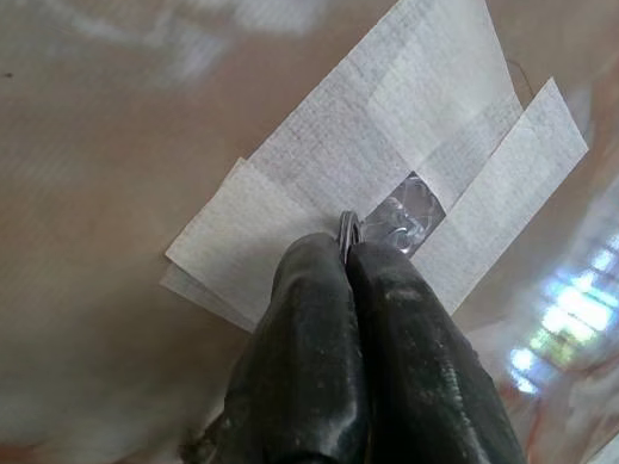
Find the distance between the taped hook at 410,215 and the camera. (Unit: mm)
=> Depth: 128 mm.
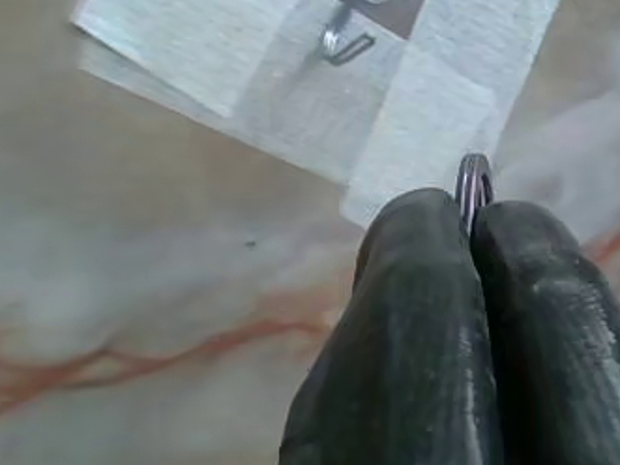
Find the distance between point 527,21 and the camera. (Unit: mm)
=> Depth: 168 mm.
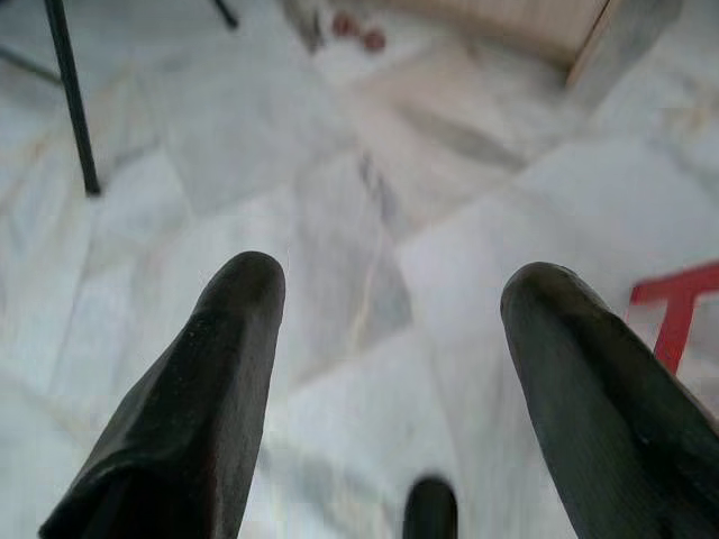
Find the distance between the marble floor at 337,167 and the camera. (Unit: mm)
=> Depth: 806 mm.
